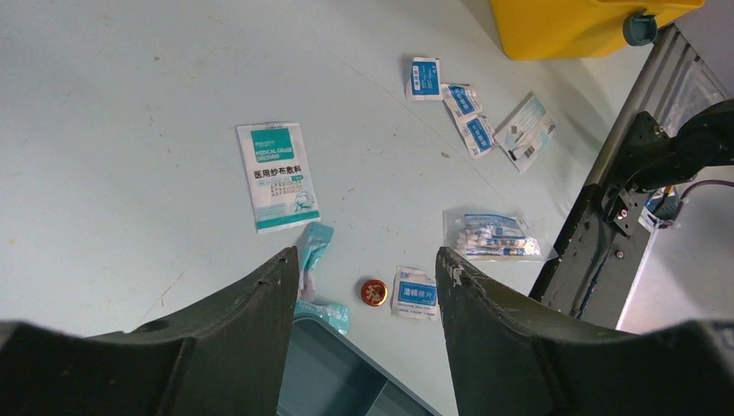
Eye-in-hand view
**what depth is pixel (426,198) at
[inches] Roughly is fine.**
Approximately 16 in.

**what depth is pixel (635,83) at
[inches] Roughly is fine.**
Approximately 23 in.

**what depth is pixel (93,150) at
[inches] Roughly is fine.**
Approximately 12 in.

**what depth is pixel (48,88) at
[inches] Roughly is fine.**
Approximately 12 in.

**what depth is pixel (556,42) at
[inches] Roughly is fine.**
Approximately 18 in.

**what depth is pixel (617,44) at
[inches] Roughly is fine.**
Approximately 20 in.

